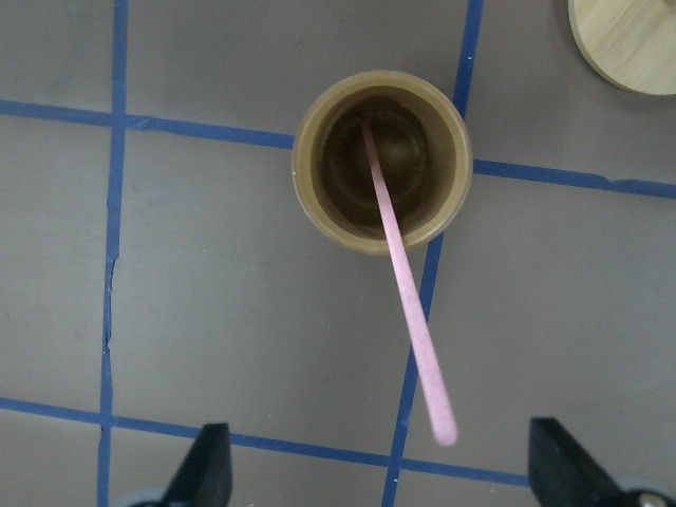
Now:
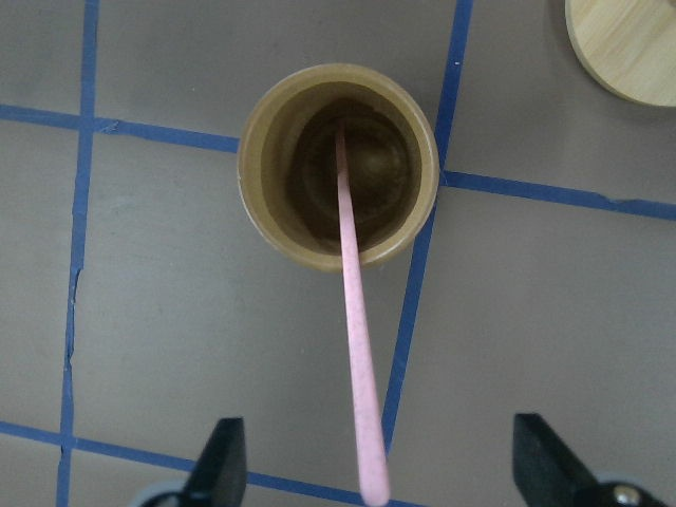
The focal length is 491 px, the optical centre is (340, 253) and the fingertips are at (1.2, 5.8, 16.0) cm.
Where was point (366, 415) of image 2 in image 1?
[431, 373]
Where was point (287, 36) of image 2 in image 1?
[310, 34]
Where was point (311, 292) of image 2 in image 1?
[336, 273]
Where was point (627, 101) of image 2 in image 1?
[625, 91]
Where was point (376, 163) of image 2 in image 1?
[398, 152]
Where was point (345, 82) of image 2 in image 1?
[387, 86]
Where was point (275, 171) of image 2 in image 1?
[316, 164]
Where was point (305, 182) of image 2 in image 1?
[332, 171]
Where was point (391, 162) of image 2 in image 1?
[411, 151]
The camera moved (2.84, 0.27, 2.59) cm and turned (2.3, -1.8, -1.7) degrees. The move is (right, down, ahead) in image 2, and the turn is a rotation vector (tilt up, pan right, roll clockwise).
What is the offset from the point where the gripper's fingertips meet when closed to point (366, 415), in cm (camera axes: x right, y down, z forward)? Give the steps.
Same point in image 1: (431, 373)
Lens distortion: small
With the camera's turn undone = (431, 373) rotated by (-2.3, 1.8, 1.7) degrees = (444, 398)
Disparity in x = 444 - 366 = 78 px
Pixels from centre = 444 - 340 = 104 px
Depth = (focal length * move right - pixels from centre * move ahead) / disparity = (491 * 2.84 - 104 * 2.59) / 78 = (1394.44 - 269.36) / 78 = 1125.08 / 78 = 14.4 cm
Right of the camera = (x - centre x) * depth / focal length = (366 - 340) * 14.4 / 491 = 0.8 cm
Down from the camera = (y - centre y) * depth / focal length = (415 - 253) * 14.4 / 491 = 4.8 cm
Offset = (right, down, depth) - fingertips = (0.8, 4.8, 14.4) - (1.2, 5.8, 16.0) = (-0.4, -1.0, -1.6) cm
Would closing now pinch that exact spot? maybe
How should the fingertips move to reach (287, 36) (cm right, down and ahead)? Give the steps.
Same point in image 1: (310, 34)
Lens distortion: small
With the camera's turn undone = (310, 34) rotated by (-2.3, 1.8, 1.7) degrees = (332, 57)
Disparity in x = 332 - 287 = 45 px
Pixels from centre = 332 - 340 = -8 px
Depth = (focal length * move right - pixels from centre * move ahead) / disparity = (491 * 2.84 - (-8) * 2.59) / 45 = (1394.44 - (-20.72)) / 45 = 1415.16 / 45 = 31.4 cm
Right of the camera = (x - centre x) * depth / focal length = (287 - 340) * 31.4 / 491 = -3.4 cm
Down from the camera = (y - centre y) * depth / focal length = (36 - 253) * 31.4 / 491 = -13.9 cm
Offset = (right, down, depth) - fingertips = (-3.4, -13.9, 31.4) - (1.2, 5.8, 16.0) = (-4.6, -19.7, 15.4) cm
Would closing now pinch that exact spot? no
